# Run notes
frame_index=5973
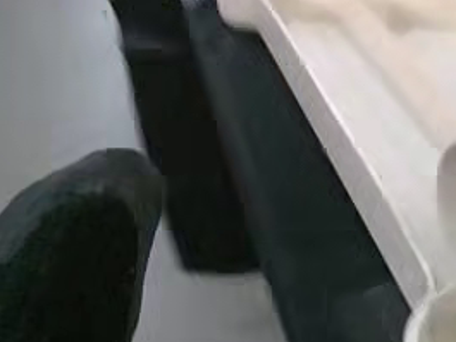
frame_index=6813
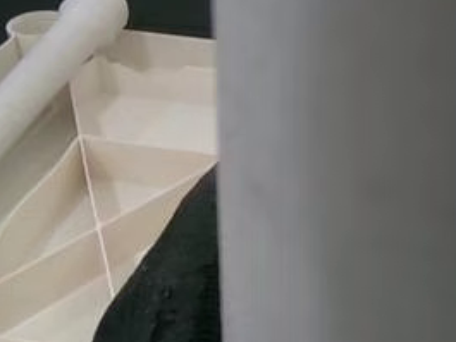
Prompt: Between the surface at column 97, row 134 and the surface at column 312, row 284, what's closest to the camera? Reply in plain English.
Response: I'd say the surface at column 312, row 284.

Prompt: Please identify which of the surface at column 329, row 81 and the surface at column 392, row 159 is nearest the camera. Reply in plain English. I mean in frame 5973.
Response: Going with the surface at column 392, row 159.

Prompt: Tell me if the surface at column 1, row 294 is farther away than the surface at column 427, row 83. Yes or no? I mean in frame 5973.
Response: No.

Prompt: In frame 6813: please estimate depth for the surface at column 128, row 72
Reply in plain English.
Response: It's roughly 20.0 inches from the lens.

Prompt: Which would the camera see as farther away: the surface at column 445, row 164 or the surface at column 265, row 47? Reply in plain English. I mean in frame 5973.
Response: The surface at column 265, row 47 lies farther out.

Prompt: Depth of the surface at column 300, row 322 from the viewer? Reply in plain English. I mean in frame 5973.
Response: About 10.2 inches.

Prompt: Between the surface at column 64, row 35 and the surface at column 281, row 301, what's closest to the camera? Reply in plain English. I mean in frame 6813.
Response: Looks like the surface at column 281, row 301.

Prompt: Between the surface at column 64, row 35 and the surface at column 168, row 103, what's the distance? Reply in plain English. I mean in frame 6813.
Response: roughly 3.3 inches

